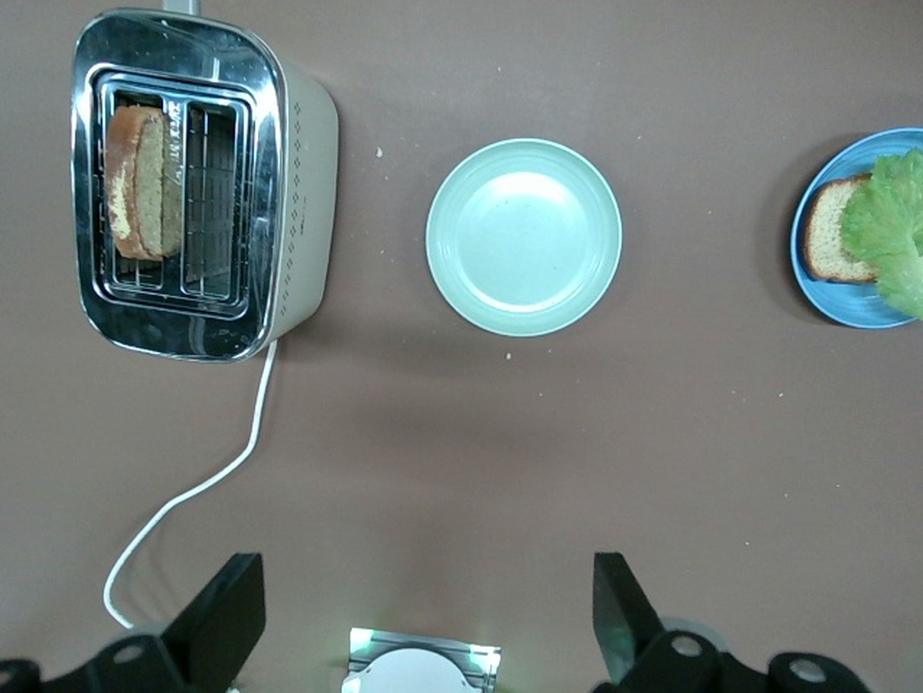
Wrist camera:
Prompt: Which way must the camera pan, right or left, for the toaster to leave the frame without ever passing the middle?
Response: right

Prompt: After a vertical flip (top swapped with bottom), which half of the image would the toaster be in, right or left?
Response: left

